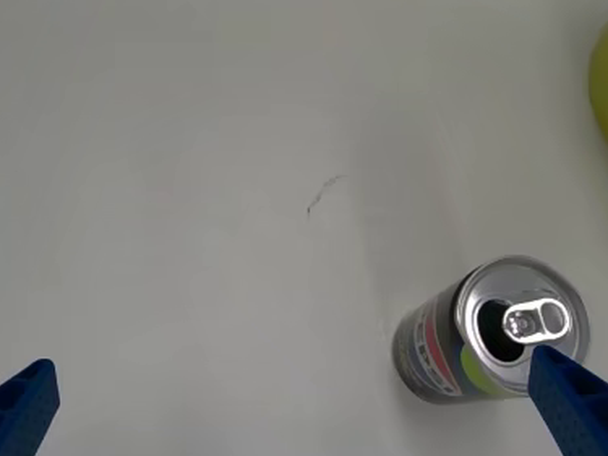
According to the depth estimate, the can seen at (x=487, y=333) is 9in from the camera.
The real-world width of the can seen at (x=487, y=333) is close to 2in.
